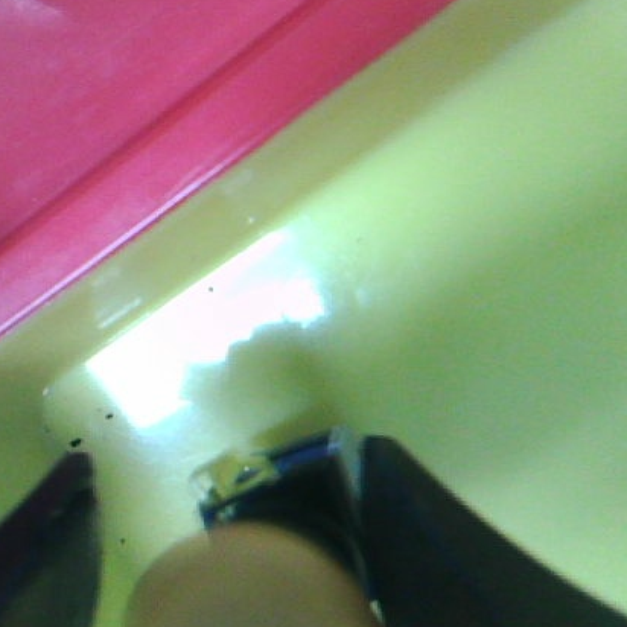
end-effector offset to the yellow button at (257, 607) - 0.2 centimetres to the right / 0.2 centimetres down / 1.9 centimetres back.
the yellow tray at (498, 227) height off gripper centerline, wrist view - 2.8 centimetres up.
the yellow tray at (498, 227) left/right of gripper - Right.
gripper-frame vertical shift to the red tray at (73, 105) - 5.1 centimetres up.
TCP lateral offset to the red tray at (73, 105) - 3.9 centimetres to the left.
